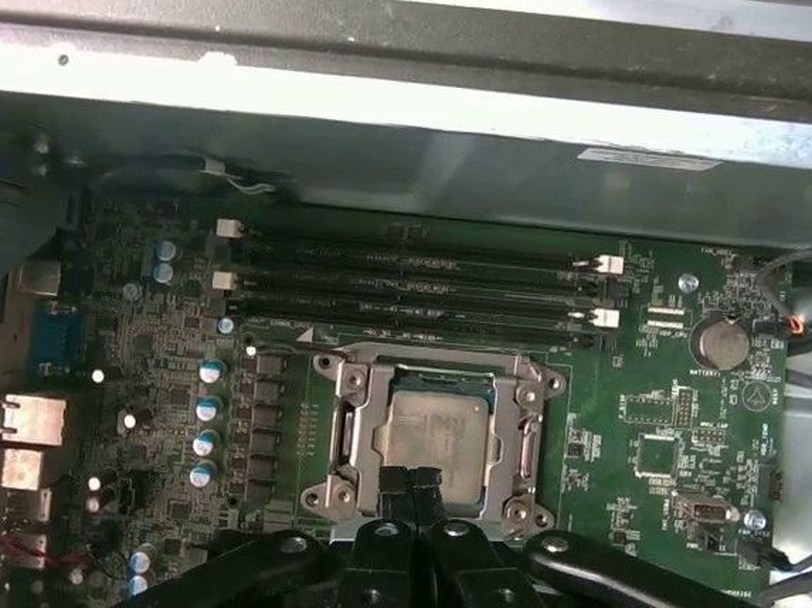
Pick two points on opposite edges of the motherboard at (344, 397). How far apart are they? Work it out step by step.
Actual size ≈ 28.3 cm
Opposite edges: (89, 402), (781, 391)
Size in pixels = √((781 - 89)² + (402 - 391)²) = 692 px
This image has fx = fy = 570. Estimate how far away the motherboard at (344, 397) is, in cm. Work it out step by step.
Distance = focal length · actual size / size in pixels = 570 · 28.3 / 692 = 23.3 cm
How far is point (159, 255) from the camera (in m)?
0.22
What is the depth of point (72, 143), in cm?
16.6
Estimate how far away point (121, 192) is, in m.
0.23
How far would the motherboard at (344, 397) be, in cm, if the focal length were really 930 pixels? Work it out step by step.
Distance = focal length · actual size / size in pixels = 930 · 28.3 / 692 = 38.0 cm
